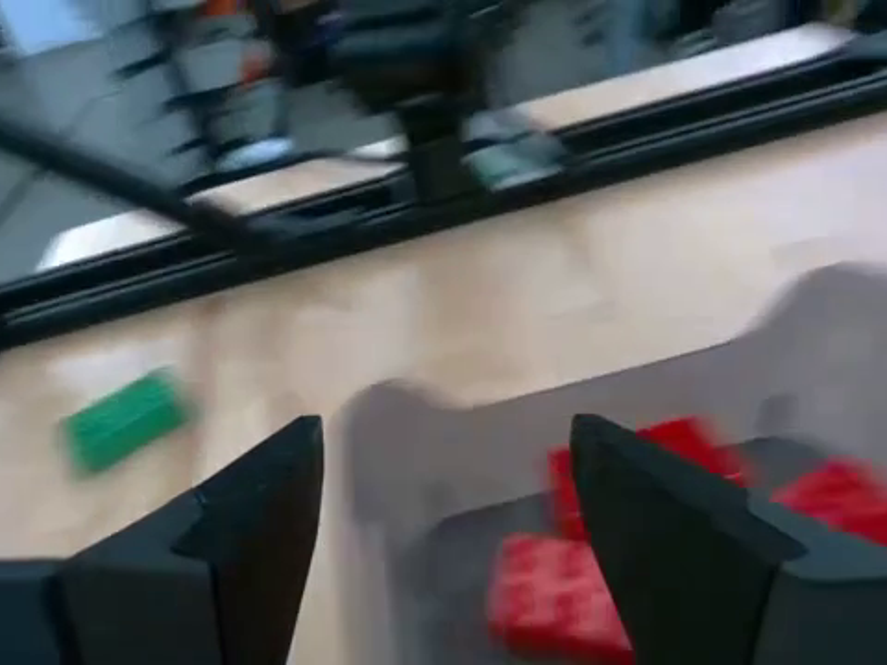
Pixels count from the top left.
Prompt: How long does the small green block at pixel (139, 414) measure from end to end?
Response: 61 millimetres.

Prompt: Looking at the small green block at pixel (139, 414), how wide is it?
Response: 33 millimetres.

Prompt: Depth of the red block at pixel (551, 603) from the viewer?
Response: 191 millimetres.

